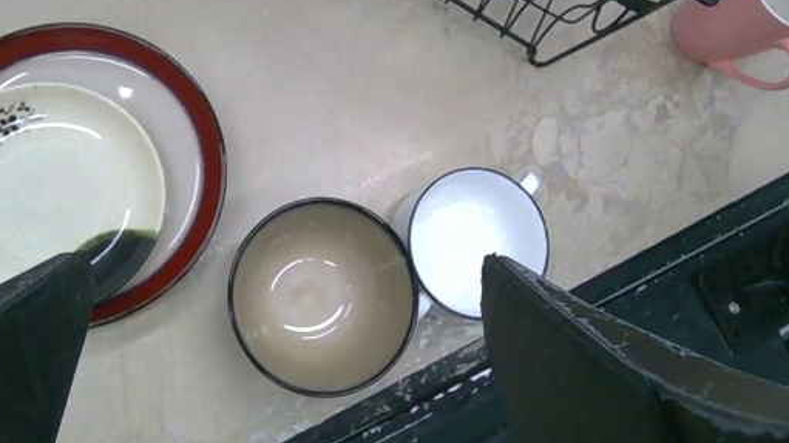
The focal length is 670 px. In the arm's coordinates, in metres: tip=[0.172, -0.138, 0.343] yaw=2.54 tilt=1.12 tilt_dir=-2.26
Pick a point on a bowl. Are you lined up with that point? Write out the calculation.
Bowl: pixel (320, 286)
Going straight down, the gripper lands at: (211, 314)
Error right in the image ≈ 0.076 m
Error up in the image ≈ 0.020 m
Image right, in the arm's axes = (cos(yaw), sin(yaw)) = (cos(2.54), sin(2.54)) = (-0.824, 0.566)
Image up, in the arm's axes = (-sin(yaw), cos(yaw)) = (-0.566, -0.824)
Move = error right × image right + error up × image up = 0.076 × (-0.824, 0.566) + 0.020 × (-0.566, -0.824) = (-0.074, 0.027) m
Target = tip + move = (0.172, -0.138) + (-0.074, 0.027) = (0.098, -0.111) m
Length of the move = √((-0.074)² + 0.027²) = 0.079 m
Lined up (within 0.02 m)? 0.079 ≥ 0.02, so no
